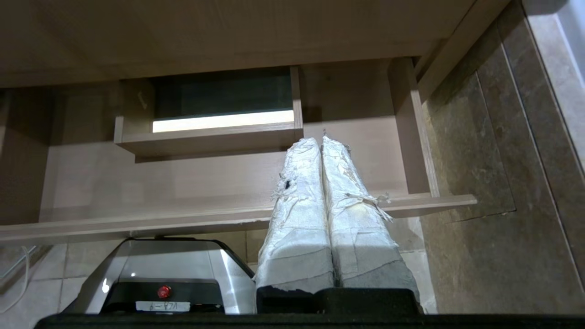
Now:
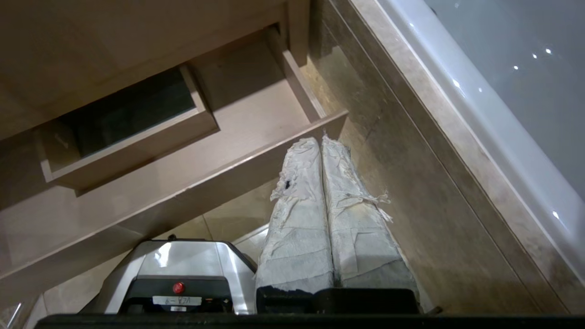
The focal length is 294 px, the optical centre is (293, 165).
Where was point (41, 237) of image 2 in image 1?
[87, 190]
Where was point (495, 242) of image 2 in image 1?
out of view
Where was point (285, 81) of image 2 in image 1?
[393, 119]
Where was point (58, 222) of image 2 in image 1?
[108, 181]
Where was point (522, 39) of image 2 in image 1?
out of view
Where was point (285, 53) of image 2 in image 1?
[413, 93]
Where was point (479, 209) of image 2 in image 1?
out of view
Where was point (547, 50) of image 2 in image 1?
out of view
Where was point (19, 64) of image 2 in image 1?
[139, 18]
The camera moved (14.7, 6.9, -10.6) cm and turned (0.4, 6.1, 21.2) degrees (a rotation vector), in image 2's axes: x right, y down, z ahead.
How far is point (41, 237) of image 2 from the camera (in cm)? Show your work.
In image 1: (87, 190)
Lens distortion: small
With the camera's turn undone = (87, 190) rotated by (-0.4, -6.1, -21.2) degrees = (63, 279)
Disparity in y = 279 - 237 = 42 px
Pixels from centre = 279 - 165 = 114 px
Depth = (focal length · move down - pixels from centre · move ahead) / disparity = (294 · 6.9 - 114 · (-10.6)) / 42 = (2028.6 - (-1208.4)) / 42 = 3237 / 42 = 77.1 cm
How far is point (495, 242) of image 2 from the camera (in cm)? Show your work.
In image 1: out of view, so can't triangulate
Depth ≈ 51.4 cm
